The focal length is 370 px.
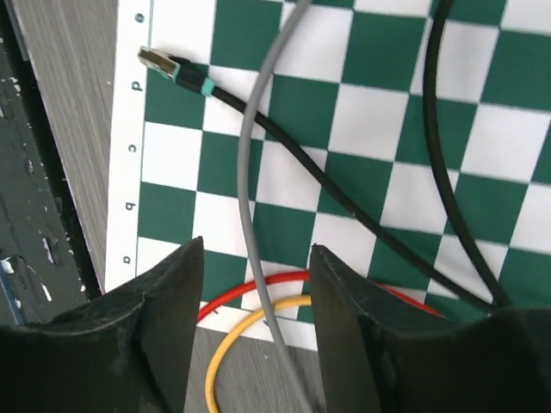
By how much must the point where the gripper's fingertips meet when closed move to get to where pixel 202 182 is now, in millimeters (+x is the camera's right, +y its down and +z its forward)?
(-36, -32, 78)

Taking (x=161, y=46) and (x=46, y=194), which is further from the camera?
(x=46, y=194)

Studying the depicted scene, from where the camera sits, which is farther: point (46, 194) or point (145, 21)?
point (46, 194)

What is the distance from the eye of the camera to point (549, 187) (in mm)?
205

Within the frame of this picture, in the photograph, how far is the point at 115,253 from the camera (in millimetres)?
245

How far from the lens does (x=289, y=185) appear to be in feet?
0.724

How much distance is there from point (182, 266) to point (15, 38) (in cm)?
21.4

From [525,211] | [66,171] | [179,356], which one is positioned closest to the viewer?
[179,356]

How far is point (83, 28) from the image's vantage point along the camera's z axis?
8.40 inches

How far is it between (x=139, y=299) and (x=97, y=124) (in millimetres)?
177

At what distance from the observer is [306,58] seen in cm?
20.3

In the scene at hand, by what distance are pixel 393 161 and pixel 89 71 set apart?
0.613 ft

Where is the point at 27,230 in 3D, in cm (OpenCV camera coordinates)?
(-17.2, 1.6, 24.8)

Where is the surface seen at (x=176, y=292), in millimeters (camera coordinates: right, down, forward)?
(-27, 24, 102)

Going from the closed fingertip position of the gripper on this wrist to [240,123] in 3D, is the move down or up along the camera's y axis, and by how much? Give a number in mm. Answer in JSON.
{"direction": "up", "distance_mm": 66}

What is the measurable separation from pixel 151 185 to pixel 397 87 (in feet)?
0.507

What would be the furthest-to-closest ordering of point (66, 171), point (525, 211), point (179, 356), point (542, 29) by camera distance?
point (66, 171)
point (525, 211)
point (542, 29)
point (179, 356)

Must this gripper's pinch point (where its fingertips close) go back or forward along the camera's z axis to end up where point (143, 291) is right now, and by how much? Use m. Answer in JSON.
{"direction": "back", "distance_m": 0.058}

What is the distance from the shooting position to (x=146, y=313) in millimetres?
78

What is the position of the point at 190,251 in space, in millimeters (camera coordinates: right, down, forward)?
(-29, 16, 127)

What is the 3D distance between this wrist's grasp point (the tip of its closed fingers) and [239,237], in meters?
0.085

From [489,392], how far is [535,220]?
210 mm

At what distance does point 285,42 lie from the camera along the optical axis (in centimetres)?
19.8

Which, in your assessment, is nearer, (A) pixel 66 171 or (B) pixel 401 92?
(B) pixel 401 92

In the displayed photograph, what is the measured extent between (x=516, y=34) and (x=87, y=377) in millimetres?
230

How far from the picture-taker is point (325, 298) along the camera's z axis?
110 millimetres

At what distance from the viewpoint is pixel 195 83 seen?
0.203 metres
